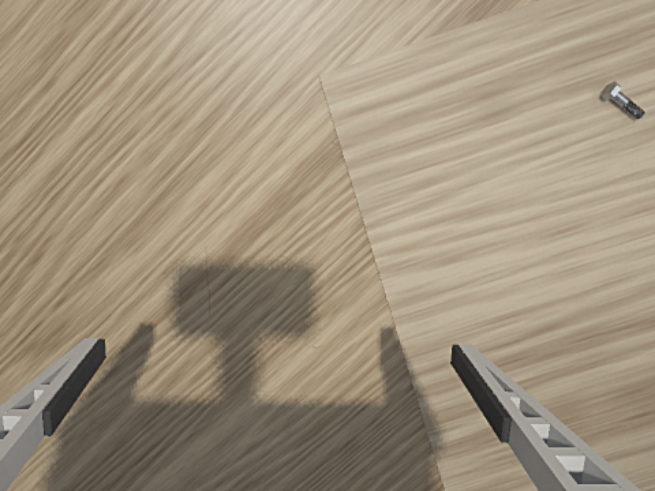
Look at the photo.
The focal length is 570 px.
Along the camera's viewing axis, the bolt near [621, 100] is 0.282 meters out.
Comparing how far point [126, 86] and point [635, 255] are from the camera, the farther is point [635, 255].
By my estimate, point [571, 8] is 0.275 meters from the camera.
Point [566, 213] sits 0.300 meters from the camera.
Point [250, 295] has a depth from the camera of 0.295 meters.
The distance from the camera to point [197, 277] is 0.290 meters.
Point [343, 126] sits 0.277 meters from the camera.
